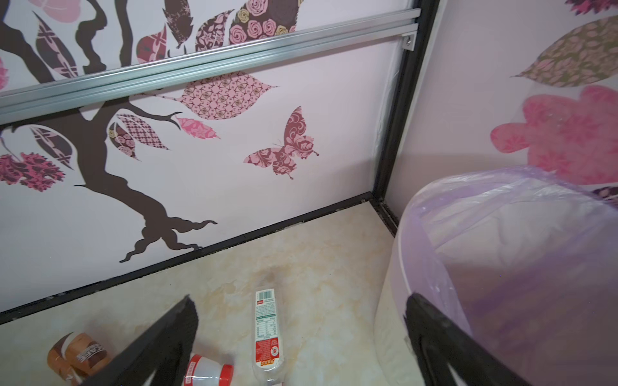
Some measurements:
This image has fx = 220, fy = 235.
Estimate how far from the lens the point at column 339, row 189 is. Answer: Its depth is about 65.9 cm.
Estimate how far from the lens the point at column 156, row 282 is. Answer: Its depth is about 53.6 cm.
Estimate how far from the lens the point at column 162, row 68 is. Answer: Its depth is about 31.3 cm.
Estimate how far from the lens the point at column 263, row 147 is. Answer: Its depth is about 49.9 cm.
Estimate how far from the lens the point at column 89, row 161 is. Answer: Its depth is about 39.6 cm.
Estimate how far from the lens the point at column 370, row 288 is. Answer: Its depth is about 48.4 cm.
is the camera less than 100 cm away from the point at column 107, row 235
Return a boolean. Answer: true
